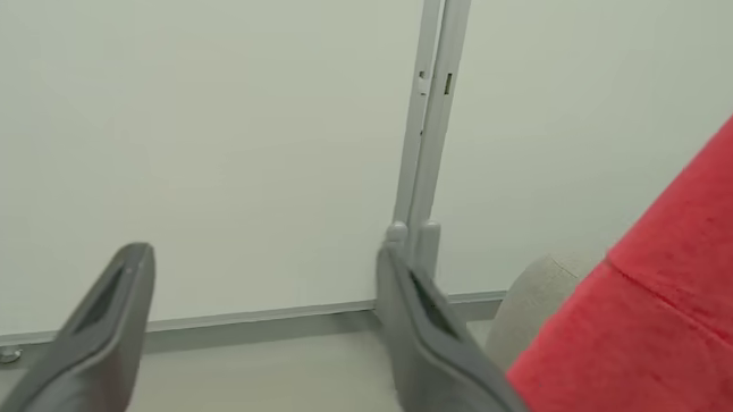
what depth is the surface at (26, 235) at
About 74.5 cm.
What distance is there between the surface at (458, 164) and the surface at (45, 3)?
Somewhere around 70.6 cm.
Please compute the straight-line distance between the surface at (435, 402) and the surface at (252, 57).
They're about 79.0 cm apart.
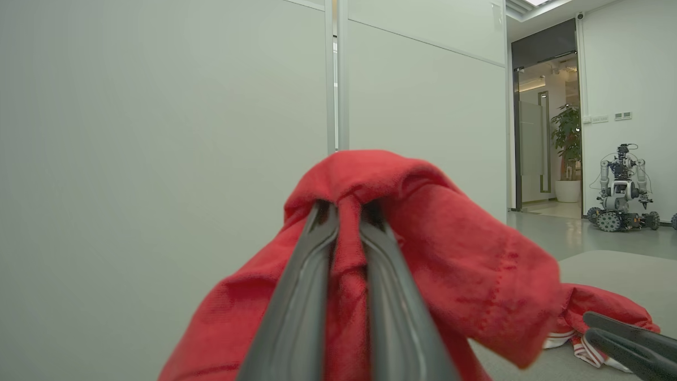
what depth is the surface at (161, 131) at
About 67.5 cm.
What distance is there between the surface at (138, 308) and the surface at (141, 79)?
Somewhere around 56.1 cm.
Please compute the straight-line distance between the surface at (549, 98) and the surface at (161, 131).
They're about 567.7 cm apart.
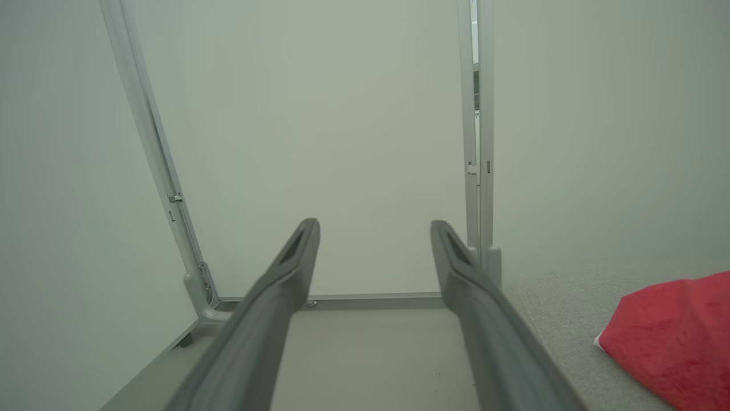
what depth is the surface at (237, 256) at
About 101.6 cm.
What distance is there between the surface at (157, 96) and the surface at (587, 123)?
Somewhere around 127.1 cm.
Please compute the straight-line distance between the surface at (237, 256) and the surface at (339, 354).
They're about 50.4 cm apart.
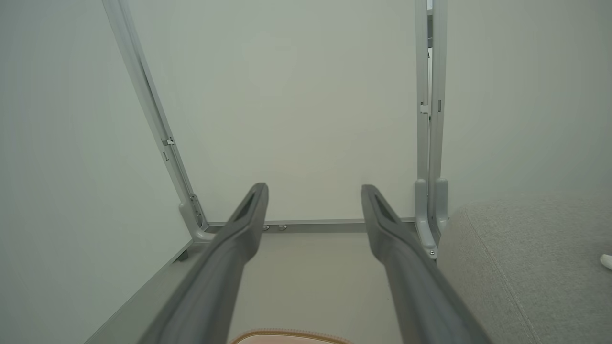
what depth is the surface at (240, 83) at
About 83.2 cm.
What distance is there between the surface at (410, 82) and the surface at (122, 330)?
Somewhere around 121.4 cm.
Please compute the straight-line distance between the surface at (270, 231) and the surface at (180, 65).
They're about 77.7 cm apart.
